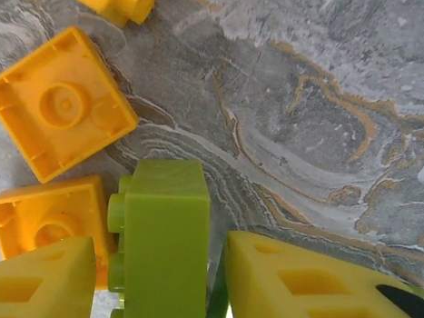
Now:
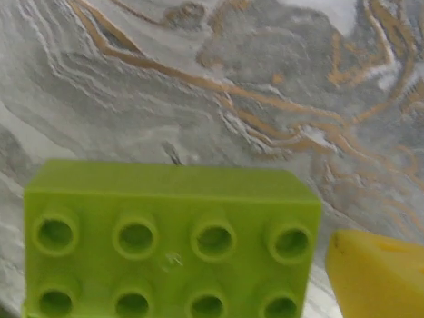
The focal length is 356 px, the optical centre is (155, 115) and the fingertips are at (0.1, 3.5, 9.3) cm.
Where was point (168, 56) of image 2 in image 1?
[332, 226]
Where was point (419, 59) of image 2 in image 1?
out of view
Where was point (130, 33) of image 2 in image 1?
[302, 210]
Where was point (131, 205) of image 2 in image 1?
out of view
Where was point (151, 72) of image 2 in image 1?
[318, 237]
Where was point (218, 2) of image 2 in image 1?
[372, 185]
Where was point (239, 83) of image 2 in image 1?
[390, 244]
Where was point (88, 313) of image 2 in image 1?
out of view
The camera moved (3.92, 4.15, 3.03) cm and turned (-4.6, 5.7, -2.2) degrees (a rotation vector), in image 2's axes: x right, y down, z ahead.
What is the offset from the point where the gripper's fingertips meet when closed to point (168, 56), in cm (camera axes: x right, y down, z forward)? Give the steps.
In image 1: (332, 226)
Lens distortion: small
Corrected for the turn = (332, 226) rotated by (4.6, -5.7, 2.2) degrees = (283, 197)
Parallax in y = 197 - 56 = 141 px
Pixels from centre = 197 - 115 = 82 px
Depth = (focal length · move down - pixels from centre · move ahead) / parallax = (356 · 4.15 - 82 · 3.03) / 141 = (1477.4 - 248.46) / 141 = 1228.94 / 141 = 8.7 cm
Right of the camera = (x - centre x) · depth / focal length = (168 - 155) · 8.7 / 356 = 0.3 cm
Down from the camera = (y - centre y) · depth / focal length = (56 - 115) · 8.7 / 356 = -1.4 cm
From the fingertips = (right, down, depth) - fingertips = (0.3, -1.4, 8.7) - (0.1, 3.5, 9.3) = (0.2, -4.9, -0.6) cm
Between the fingers? no
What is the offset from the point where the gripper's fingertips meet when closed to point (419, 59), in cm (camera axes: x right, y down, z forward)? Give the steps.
In image 1: out of view, so can't triangulate
Depth ≈ 8.8 cm
Right of the camera = (x - centre x) · depth / focal length = (419 - 155) · 8.8 / 356 = 6.5 cm
Down from the camera = (y - centre y) · depth / focal length = (59 - 115) · 8.8 / 356 = -1.4 cm
From the fingertips = (right, down, depth) - fingertips = (6.5, -1.4, 8.8) - (0.1, 3.5, 9.3) = (6.4, -4.9, -0.5) cm
Between the fingers? no
